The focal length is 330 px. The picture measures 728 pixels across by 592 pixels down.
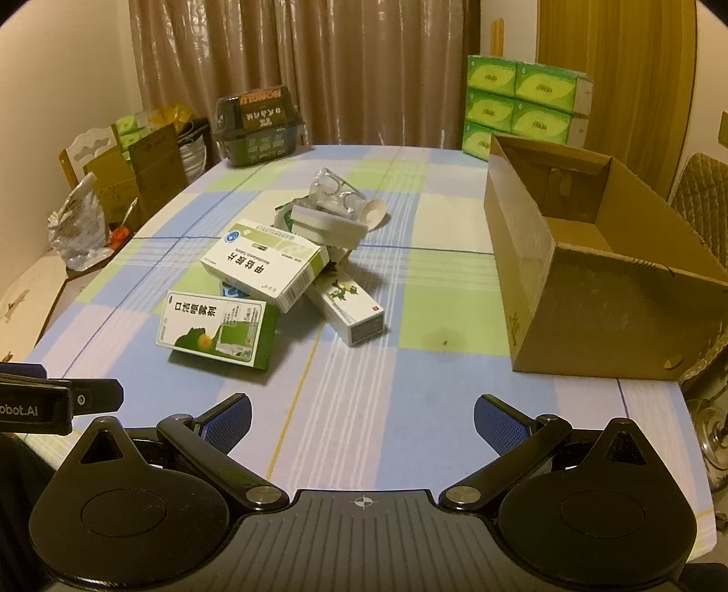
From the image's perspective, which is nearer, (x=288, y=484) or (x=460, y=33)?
(x=288, y=484)

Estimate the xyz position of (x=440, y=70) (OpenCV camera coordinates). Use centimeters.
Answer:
(33.4, -104.4, 115.2)

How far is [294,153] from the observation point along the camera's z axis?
72.4 centimetres

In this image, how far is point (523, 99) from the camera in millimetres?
498

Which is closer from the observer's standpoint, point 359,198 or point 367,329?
point 367,329

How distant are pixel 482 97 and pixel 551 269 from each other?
578 millimetres

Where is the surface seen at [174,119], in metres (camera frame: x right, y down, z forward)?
(-0.864, -0.901, 1.208)

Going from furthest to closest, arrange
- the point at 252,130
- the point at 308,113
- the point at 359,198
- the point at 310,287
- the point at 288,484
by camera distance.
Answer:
the point at 308,113
the point at 252,130
the point at 359,198
the point at 310,287
the point at 288,484

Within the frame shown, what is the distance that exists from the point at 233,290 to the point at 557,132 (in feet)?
1.921

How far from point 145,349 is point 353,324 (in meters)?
0.221

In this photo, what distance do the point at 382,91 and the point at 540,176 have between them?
46.33 inches

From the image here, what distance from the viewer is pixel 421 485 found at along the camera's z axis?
20.7 cm

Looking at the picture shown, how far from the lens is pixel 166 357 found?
0.297 meters

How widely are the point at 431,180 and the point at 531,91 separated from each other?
0.273 meters

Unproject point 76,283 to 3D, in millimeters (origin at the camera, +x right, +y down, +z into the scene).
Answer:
(-794, -92, 700)

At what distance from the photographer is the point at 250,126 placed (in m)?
0.604

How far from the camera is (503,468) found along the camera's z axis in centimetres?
6.4

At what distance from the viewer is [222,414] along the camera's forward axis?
0.099m

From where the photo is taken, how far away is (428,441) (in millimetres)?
232

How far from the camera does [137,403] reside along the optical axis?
0.257 m

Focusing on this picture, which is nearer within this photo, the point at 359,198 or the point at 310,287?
the point at 310,287

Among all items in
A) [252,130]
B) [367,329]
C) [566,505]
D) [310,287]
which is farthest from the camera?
[252,130]

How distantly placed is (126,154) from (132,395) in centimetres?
110.8
